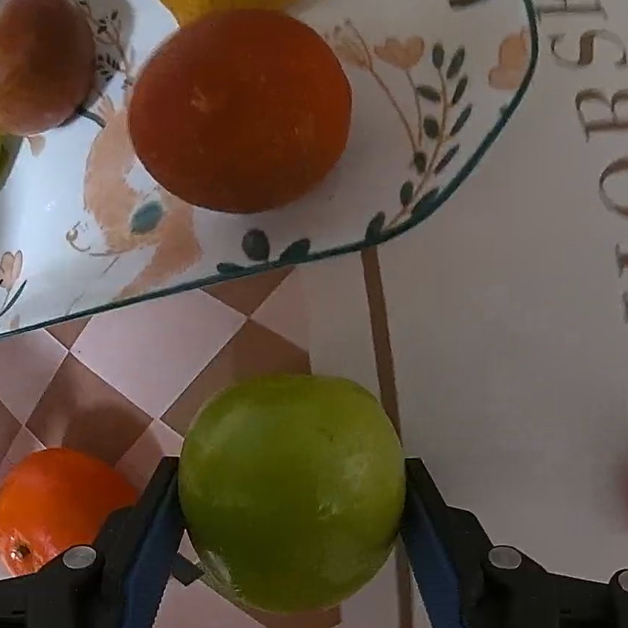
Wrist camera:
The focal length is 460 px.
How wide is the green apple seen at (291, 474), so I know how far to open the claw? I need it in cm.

5.0

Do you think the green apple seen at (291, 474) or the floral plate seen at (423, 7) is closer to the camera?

green apple

